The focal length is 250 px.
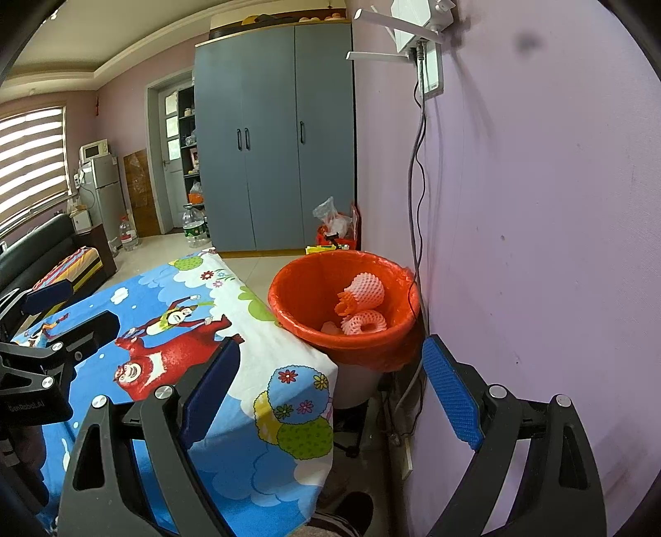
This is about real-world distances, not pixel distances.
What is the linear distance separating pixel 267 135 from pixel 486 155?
1.76 m

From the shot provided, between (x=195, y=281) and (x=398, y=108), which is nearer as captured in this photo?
(x=398, y=108)

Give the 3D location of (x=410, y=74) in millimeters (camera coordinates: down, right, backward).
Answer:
(-372, 147, -356)

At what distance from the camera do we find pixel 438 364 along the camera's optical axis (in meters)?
0.09

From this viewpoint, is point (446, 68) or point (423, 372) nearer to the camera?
point (446, 68)

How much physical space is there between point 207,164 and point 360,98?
1.23 m

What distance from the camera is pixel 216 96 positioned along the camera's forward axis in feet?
4.63

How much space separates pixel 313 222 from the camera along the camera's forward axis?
76.07 inches

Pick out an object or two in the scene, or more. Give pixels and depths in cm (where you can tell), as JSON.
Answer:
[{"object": "purple wall", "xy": [537, 248], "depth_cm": 14.2}, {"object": "cable", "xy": [415, 165]}, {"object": "sofa", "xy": [37, 256]}]

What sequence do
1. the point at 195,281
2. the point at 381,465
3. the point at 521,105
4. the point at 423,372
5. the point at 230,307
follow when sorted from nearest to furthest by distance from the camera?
the point at 521,105
the point at 423,372
the point at 230,307
the point at 195,281
the point at 381,465

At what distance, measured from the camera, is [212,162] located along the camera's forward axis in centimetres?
166.9

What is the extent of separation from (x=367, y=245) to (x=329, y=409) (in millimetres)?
1073

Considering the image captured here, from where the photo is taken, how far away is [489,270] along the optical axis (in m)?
0.22

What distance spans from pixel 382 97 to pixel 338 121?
1.08m

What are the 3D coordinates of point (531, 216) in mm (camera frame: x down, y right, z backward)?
(-42, 150, -146)

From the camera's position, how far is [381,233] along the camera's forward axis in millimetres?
834

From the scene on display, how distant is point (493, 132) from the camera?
17.3cm

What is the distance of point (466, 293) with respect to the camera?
26.4 cm
